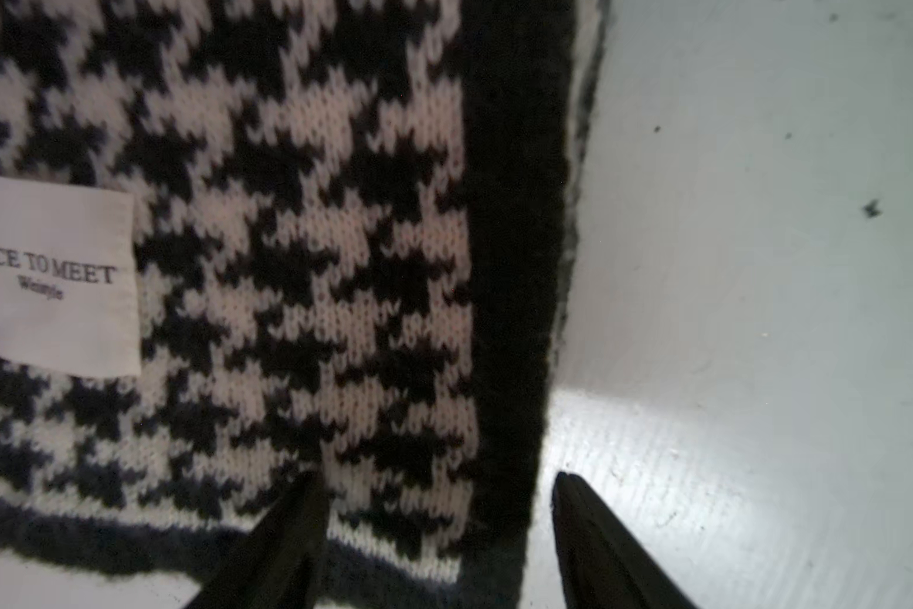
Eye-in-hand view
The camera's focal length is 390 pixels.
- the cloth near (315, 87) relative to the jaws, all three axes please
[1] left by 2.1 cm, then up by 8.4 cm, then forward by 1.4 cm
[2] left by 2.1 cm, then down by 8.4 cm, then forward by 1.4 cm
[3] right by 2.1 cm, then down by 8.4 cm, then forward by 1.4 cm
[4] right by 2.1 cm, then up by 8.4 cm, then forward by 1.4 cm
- [1]
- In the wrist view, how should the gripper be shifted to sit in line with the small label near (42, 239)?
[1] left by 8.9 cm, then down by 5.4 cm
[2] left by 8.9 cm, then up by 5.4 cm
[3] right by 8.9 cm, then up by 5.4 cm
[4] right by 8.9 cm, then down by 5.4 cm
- [2]
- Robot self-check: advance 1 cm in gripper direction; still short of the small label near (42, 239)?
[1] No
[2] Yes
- [2]
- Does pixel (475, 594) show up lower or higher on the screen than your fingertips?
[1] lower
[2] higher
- [1]
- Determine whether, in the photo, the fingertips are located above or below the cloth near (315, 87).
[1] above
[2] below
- [2]
